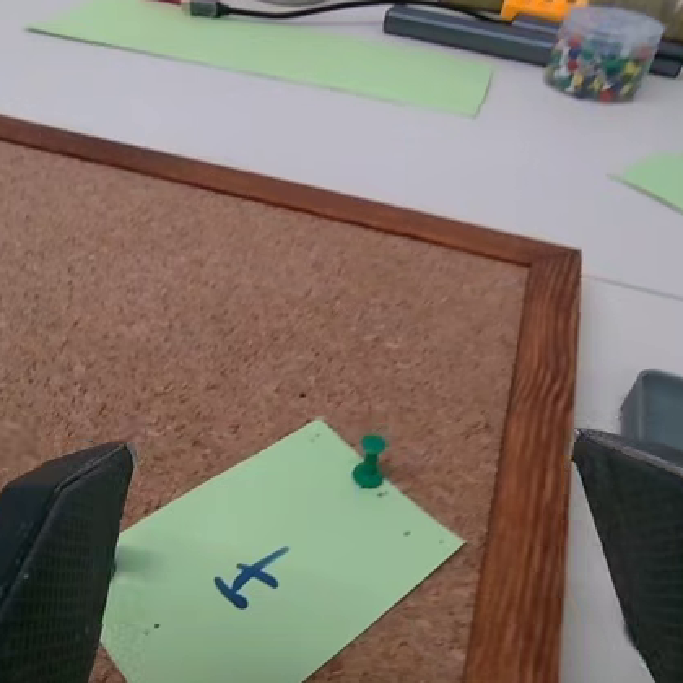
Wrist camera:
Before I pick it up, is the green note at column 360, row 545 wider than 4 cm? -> Yes.
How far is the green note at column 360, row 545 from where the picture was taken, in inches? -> 5.6 in.
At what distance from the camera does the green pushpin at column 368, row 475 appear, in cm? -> 15.5 cm.
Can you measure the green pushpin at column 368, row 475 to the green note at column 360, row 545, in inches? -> 0.7 in.
